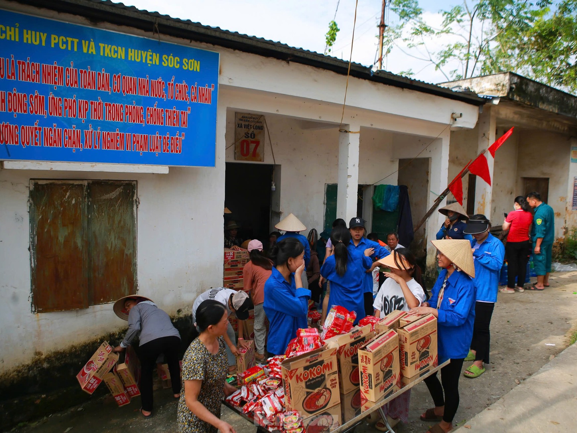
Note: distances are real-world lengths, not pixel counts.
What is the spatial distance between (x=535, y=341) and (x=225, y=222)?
572 centimetres

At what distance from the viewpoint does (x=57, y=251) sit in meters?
4.44

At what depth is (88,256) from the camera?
4.64 meters

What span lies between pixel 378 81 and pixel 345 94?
0.77 meters

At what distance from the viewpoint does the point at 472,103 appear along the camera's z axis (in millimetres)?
8440

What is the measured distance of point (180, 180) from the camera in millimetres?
5169

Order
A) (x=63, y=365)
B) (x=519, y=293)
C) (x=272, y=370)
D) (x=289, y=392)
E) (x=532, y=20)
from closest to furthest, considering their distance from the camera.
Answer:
(x=289, y=392) → (x=272, y=370) → (x=63, y=365) → (x=519, y=293) → (x=532, y=20)

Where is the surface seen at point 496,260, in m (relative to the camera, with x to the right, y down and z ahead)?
(2.26, 0.48, 4.59)

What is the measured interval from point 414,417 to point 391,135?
6.56 metres

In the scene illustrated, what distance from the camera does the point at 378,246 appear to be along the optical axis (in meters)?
5.19

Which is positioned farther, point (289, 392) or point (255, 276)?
point (255, 276)

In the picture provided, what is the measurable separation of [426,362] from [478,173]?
5.46 m

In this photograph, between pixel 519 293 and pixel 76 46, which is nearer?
pixel 76 46

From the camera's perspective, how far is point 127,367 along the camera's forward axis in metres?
4.44

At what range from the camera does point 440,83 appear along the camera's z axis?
9816 mm

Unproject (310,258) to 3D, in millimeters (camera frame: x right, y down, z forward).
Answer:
(344, 655, 6656)

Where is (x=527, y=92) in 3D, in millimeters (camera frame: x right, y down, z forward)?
(4868, -2531, 8581)

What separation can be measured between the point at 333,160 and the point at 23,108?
5.67 metres

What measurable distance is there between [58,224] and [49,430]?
2019mm

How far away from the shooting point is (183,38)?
15.8 ft

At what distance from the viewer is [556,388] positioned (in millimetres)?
4291

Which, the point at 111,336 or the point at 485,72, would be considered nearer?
the point at 111,336

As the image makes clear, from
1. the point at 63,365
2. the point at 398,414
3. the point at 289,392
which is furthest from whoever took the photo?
the point at 63,365
